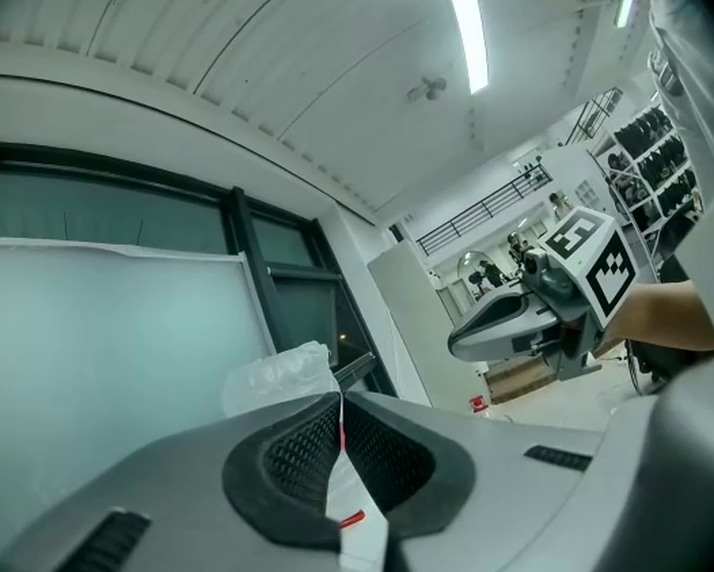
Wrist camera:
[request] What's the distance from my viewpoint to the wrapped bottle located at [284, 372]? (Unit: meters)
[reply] 0.386
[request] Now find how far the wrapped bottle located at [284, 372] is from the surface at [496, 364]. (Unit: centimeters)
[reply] 275.0
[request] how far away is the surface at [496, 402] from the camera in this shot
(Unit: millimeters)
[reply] 1807
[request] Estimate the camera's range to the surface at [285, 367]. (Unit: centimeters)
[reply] 39.3
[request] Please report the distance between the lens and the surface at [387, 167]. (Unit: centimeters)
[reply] 221.4
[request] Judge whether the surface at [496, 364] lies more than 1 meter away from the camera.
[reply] Yes
